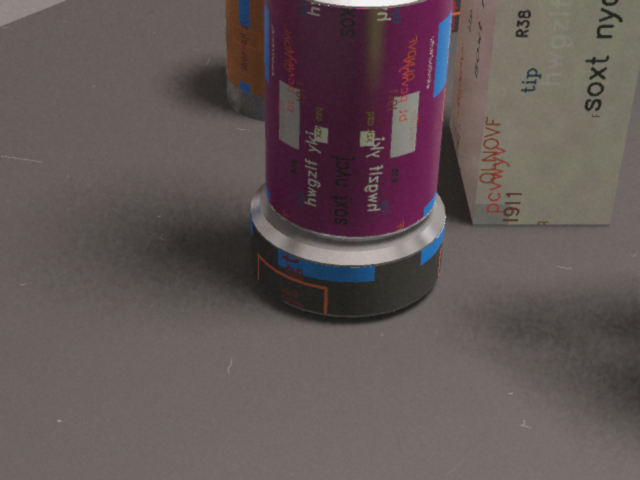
1. Compare the spot at (258, 171) with the spot at (354, 344): which one is closer to the camera? Format: JSON
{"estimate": "spot at (354, 344)"}
2. What depth does the camera see the spot at (494, 267) at? Measure in metres. Format: JSON
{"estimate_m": 0.550}
3. Give the depth of the spot at (369, 134) relative to the camera. Measure in metres. Format: JSON
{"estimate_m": 0.470}
4. what is distance between the spot at (604, 170) and the spot at (494, 267)
Measure in metres. Format: JSON
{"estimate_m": 0.070}
5. Could you estimate how far the spot at (604, 170) is from the camera? Measure in metres. Format: JSON
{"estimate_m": 0.562}
